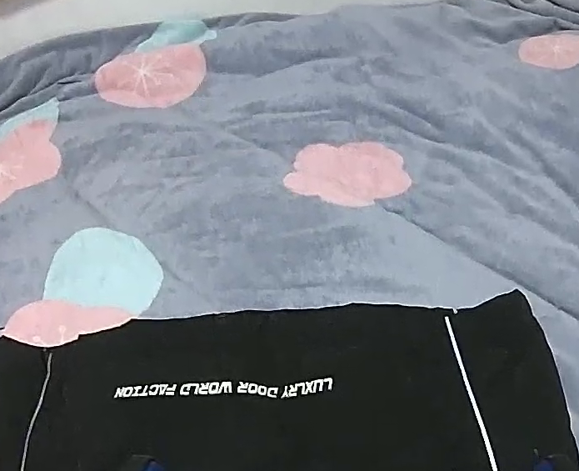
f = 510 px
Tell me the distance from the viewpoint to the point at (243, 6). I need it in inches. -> approx. 34.0 inches
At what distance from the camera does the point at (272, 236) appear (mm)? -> approx. 468 millimetres
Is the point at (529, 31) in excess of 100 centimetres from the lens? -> no
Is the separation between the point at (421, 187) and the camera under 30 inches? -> yes
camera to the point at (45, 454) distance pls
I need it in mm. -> approx. 326 millimetres
